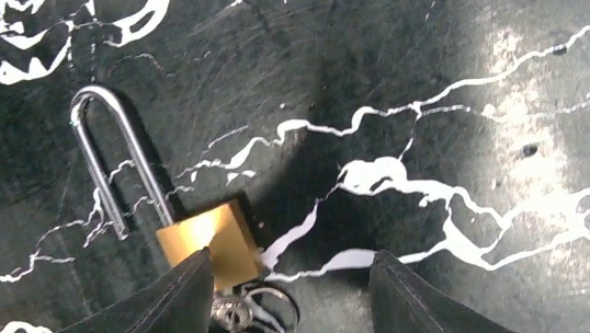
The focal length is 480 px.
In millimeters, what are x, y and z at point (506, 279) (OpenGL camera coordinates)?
(65, -35, -143)

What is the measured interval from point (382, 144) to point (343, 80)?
0.02m

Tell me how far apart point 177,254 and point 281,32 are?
7.9cm

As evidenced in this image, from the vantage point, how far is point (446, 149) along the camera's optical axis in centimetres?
13.9

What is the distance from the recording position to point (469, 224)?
0.14 metres

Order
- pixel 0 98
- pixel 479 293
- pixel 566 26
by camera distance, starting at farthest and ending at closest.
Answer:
pixel 0 98 > pixel 479 293 > pixel 566 26

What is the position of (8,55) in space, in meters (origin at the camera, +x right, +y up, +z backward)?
(-0.102, 0.039, -0.171)

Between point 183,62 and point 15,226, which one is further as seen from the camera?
point 15,226

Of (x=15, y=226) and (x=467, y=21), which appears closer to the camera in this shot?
(x=467, y=21)

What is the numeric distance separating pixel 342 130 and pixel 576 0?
0.07 meters

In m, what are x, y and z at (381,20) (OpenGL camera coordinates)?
(0.024, 0.041, -0.137)

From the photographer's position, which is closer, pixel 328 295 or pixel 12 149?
pixel 328 295

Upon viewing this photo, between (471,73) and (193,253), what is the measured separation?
95 millimetres

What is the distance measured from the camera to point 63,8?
0.16 metres

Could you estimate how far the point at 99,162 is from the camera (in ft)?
0.56

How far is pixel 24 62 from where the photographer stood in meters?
0.17

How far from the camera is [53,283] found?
0.19 meters

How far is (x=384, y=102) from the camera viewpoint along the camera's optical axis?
0.464 ft

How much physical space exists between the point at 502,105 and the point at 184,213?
4.23 inches

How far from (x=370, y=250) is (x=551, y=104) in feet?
0.22

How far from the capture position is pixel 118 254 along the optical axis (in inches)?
7.00

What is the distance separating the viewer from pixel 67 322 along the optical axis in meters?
0.19

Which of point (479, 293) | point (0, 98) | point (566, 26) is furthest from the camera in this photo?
point (0, 98)
